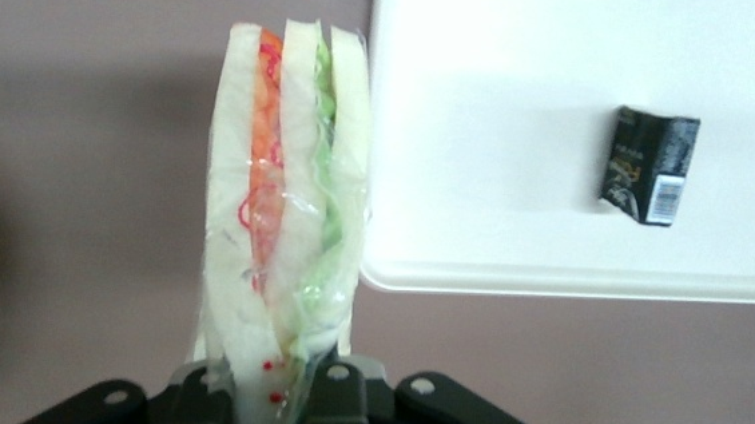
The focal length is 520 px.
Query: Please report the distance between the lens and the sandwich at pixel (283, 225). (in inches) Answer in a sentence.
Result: The z-distance from the camera to the sandwich at pixel (283, 225) is 4.9 in.
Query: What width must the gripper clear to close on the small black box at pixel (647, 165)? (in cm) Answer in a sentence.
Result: The small black box at pixel (647, 165) has a width of 5.0 cm.
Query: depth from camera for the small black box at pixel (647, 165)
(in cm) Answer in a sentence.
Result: The distance from the camera to the small black box at pixel (647, 165) is 33.0 cm.
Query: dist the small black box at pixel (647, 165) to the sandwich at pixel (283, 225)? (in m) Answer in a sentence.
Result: A straight line from the small black box at pixel (647, 165) to the sandwich at pixel (283, 225) would be 0.290 m long.
